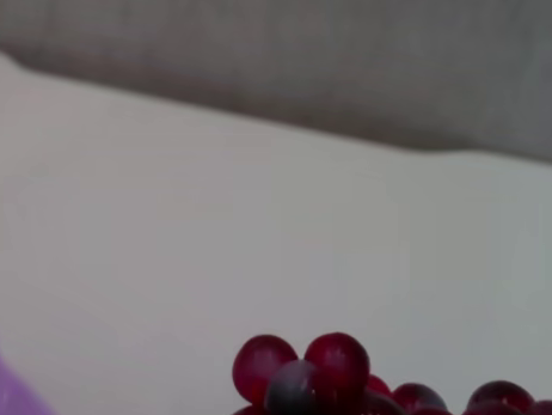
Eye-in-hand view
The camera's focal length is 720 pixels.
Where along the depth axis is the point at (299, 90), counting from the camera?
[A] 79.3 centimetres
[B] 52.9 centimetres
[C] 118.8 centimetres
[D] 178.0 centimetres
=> B
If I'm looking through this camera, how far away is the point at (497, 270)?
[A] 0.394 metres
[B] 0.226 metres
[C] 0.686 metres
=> A
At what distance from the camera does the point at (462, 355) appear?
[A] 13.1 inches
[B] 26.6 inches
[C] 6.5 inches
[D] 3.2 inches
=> A
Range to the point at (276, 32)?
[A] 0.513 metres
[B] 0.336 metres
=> A
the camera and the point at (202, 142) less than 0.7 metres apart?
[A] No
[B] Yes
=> B
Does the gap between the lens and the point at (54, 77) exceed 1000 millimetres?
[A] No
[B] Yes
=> A
